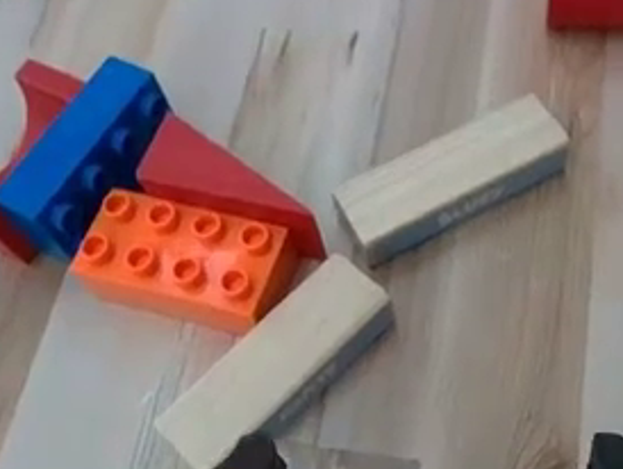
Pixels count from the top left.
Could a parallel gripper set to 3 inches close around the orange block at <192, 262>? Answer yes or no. yes
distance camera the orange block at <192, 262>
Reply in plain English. About 9 inches from the camera.
